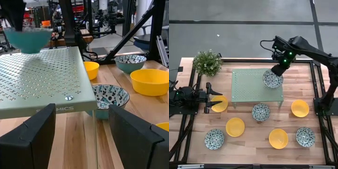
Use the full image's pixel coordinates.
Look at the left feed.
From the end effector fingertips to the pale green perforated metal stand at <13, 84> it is 16.1 cm.
